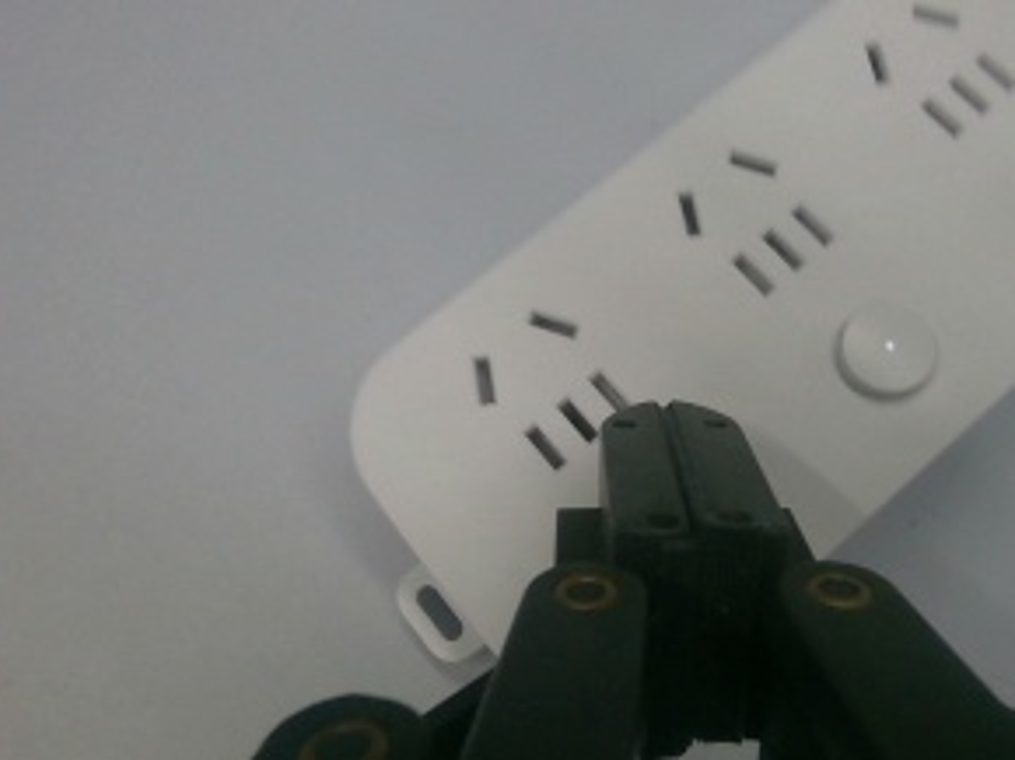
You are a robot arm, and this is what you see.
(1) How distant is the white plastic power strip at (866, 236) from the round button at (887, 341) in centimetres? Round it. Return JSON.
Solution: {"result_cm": 2}
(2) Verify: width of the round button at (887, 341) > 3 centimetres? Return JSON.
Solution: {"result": false}
